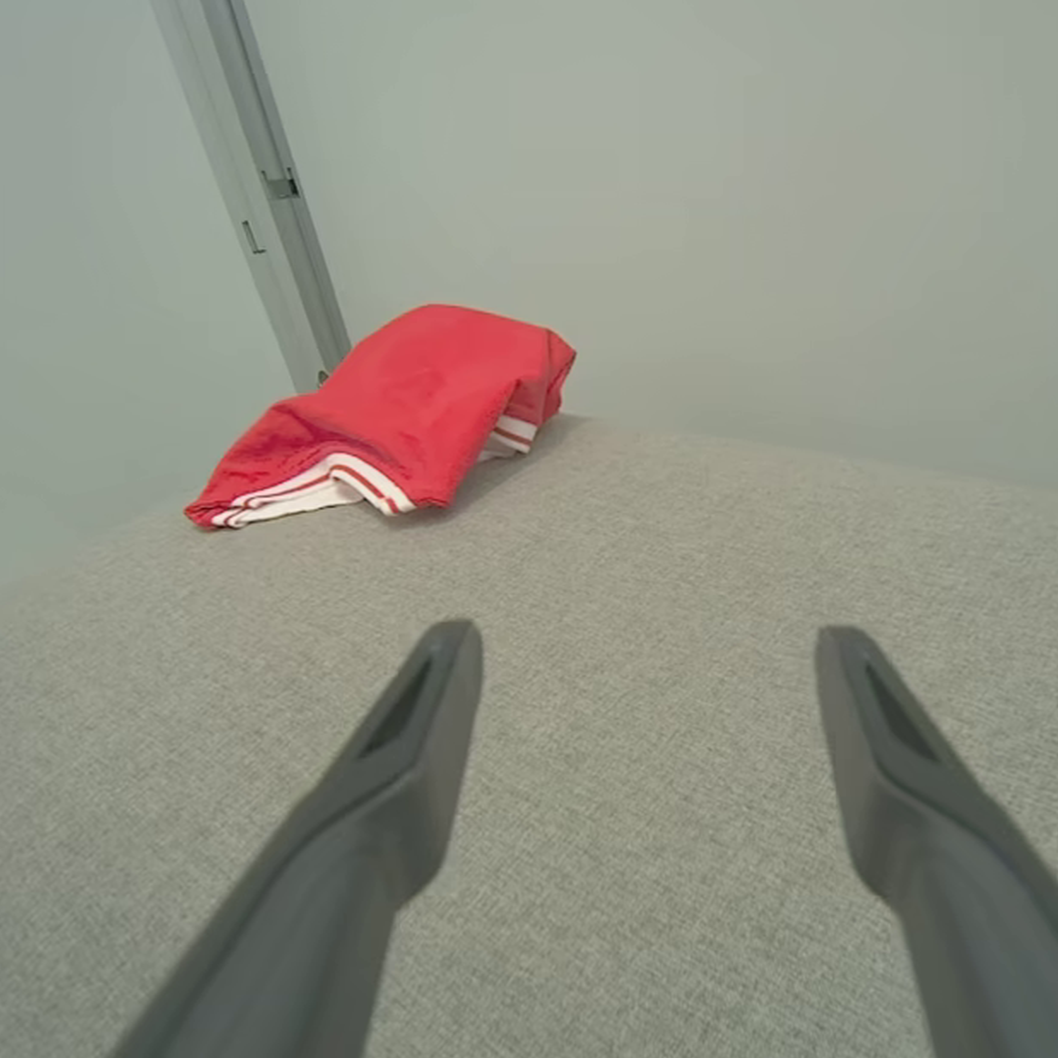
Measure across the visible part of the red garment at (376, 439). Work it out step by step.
True size ≈ 21.1 cm
Edges: (256, 520), (542, 330)
Size in the image = √((542 - 256)² + (520 - 330)²) = 343 px
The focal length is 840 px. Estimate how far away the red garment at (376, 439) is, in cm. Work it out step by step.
Distance from the camera = focal length · true size / size in the image = 840 · 21.1 / 343 = 51.7 cm
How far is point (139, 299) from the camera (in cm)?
88.1
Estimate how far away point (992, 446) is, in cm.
69.0
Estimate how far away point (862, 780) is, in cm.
8.7
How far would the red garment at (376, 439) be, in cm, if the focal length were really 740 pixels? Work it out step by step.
Distance from the camera = focal length · true size / size in the image = 740 · 21.1 / 343 = 45.5 cm
